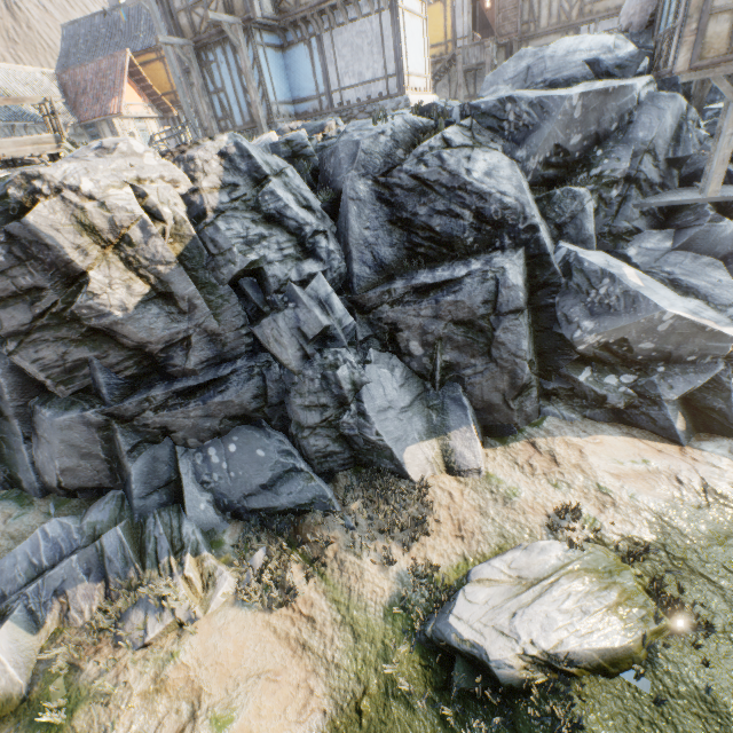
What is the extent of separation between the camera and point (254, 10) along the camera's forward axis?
12500 mm

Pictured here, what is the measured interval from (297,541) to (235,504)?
177cm

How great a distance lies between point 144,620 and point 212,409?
411cm

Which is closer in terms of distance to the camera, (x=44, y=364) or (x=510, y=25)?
(x=44, y=364)

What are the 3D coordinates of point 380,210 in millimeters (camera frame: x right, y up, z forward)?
(361, 3942, 9242)

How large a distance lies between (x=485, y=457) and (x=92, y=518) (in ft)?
31.4

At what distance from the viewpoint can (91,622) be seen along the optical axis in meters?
6.80

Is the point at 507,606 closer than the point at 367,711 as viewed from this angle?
No

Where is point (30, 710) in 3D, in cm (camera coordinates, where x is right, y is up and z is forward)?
(-533, -545, 581)

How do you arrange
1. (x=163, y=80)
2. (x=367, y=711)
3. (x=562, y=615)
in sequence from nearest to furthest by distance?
(x=367, y=711), (x=562, y=615), (x=163, y=80)

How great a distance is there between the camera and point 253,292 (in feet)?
26.6

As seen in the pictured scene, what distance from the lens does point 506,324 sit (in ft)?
29.2

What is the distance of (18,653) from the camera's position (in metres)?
6.41

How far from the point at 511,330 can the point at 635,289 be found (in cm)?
331

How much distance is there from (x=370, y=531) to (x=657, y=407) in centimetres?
870

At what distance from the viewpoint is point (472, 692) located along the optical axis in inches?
234

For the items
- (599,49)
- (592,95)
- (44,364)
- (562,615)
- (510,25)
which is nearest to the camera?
(562,615)

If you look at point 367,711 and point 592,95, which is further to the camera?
point 592,95

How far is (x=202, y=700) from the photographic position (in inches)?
231

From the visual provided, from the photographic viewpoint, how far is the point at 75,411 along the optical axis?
809 cm

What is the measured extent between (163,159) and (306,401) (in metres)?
5.85

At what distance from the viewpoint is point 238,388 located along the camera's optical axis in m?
8.53

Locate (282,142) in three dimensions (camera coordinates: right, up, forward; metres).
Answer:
(-2.21, 5.89, 9.64)
